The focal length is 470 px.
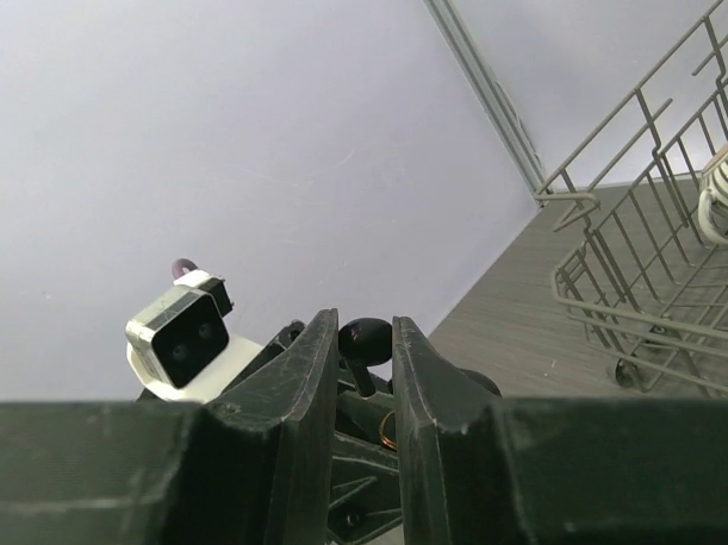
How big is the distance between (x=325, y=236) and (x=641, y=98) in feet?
1.52

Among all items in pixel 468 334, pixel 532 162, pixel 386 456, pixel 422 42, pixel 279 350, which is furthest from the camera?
pixel 532 162

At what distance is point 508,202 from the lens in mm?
917

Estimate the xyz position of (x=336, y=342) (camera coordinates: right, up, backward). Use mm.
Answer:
(-8, -21, -143)

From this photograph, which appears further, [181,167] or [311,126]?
[311,126]

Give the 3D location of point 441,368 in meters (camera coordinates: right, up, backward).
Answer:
(0.016, -0.020, -0.098)

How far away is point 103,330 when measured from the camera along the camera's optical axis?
2.011 ft

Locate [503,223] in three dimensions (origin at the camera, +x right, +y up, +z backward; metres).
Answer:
(0.275, 0.097, -0.913)

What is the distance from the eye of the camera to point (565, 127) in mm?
799

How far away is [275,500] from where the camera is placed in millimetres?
63

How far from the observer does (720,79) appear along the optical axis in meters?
0.50

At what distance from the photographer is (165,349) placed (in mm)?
234

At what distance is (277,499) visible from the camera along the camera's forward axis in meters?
0.06

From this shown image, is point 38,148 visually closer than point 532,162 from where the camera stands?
Yes

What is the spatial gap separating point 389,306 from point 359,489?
1.959 feet

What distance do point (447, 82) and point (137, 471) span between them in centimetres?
89.3

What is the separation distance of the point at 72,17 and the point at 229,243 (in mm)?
334

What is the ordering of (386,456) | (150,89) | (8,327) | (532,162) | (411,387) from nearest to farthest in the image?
(411,387), (386,456), (8,327), (150,89), (532,162)

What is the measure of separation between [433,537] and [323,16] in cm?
79.0

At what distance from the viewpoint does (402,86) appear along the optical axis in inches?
31.24

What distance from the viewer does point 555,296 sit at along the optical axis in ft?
1.34

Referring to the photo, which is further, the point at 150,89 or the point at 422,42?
the point at 422,42

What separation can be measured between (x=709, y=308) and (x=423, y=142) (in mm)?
508
